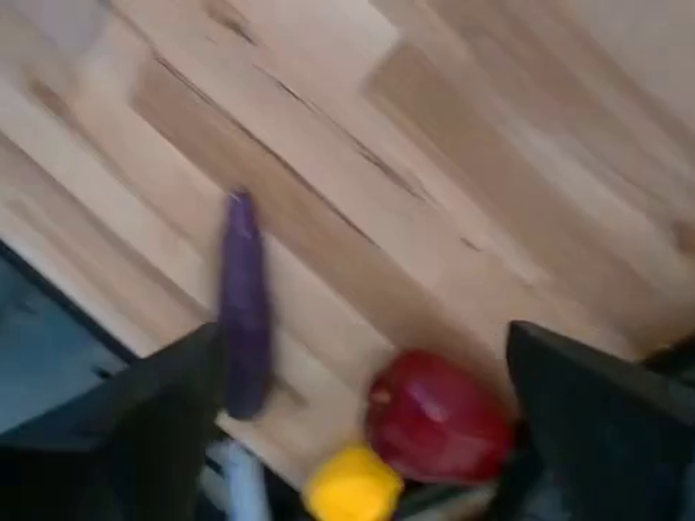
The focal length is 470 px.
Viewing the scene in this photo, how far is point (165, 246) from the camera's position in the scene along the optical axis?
313mm

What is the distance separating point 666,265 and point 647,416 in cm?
19.2

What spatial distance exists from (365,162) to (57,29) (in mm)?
194

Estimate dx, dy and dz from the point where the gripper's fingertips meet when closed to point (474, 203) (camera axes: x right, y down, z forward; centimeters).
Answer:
(5.7, -4.8, 12.9)

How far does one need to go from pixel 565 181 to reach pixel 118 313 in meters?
0.322

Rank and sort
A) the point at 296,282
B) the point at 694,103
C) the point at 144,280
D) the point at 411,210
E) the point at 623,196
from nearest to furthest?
the point at 694,103
the point at 623,196
the point at 411,210
the point at 296,282
the point at 144,280

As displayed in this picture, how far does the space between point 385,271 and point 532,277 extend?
78 millimetres

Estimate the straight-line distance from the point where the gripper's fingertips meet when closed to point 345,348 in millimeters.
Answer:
202

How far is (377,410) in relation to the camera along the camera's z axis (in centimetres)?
27.8

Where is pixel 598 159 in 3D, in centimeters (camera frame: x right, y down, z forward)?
(11.1, -4.5, 21.2)

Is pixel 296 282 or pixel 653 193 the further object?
pixel 296 282

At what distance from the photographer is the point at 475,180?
23.3 cm

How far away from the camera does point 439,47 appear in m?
0.210

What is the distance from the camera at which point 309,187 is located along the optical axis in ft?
0.856

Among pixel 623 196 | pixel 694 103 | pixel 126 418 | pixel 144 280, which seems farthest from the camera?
pixel 144 280

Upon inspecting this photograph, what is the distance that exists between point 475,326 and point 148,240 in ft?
0.721

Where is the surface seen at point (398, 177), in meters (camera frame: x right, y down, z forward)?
(0.026, -0.043, 0.243)

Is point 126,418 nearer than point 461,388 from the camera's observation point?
Yes

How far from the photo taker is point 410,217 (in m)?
0.252

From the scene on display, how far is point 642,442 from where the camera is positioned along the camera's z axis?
0.068 metres

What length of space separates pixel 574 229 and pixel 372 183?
101 mm

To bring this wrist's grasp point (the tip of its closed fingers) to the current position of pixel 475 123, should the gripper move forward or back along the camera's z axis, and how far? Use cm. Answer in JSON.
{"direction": "forward", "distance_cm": 11.1}

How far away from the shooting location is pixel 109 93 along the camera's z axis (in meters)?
0.271

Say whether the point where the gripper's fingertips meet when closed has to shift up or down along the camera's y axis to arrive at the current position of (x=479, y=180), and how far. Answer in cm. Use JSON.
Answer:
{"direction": "up", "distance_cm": 5.8}

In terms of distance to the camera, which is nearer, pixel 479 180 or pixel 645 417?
pixel 645 417

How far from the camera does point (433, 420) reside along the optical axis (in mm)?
259

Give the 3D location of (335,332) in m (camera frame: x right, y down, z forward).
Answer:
(-0.008, 0.046, 0.304)
